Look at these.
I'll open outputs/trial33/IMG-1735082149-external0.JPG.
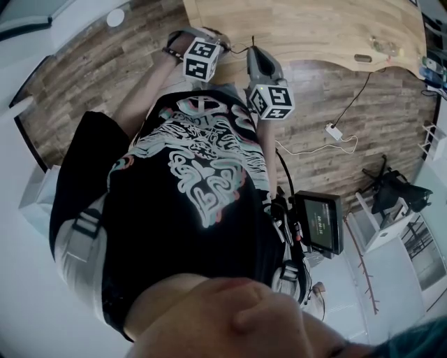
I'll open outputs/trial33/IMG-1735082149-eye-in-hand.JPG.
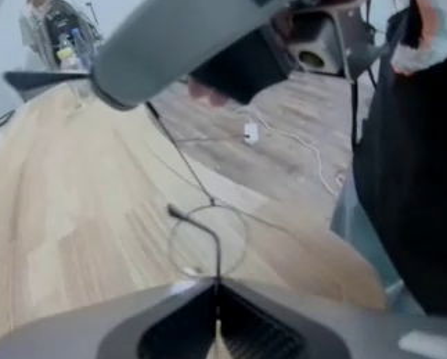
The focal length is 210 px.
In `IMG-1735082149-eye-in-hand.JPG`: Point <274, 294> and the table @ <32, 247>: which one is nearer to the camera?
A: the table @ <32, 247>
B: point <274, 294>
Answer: B
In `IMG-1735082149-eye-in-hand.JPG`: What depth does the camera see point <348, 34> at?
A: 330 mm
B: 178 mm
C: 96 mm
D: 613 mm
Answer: C
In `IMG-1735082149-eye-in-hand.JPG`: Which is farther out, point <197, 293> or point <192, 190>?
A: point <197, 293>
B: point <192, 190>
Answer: B
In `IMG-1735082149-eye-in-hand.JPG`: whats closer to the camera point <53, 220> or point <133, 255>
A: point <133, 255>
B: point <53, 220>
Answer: A
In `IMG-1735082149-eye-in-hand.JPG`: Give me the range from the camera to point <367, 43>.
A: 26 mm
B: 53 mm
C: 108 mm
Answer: C
